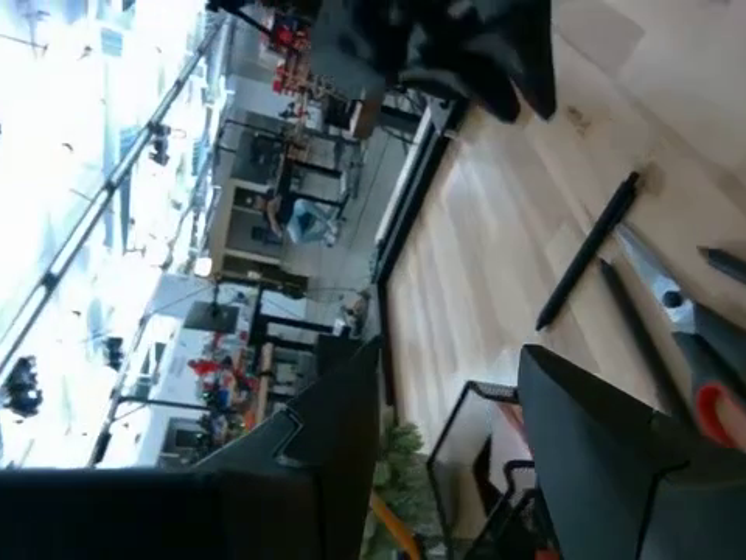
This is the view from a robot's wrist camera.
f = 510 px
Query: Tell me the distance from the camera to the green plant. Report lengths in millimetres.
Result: roughly 462 millimeters
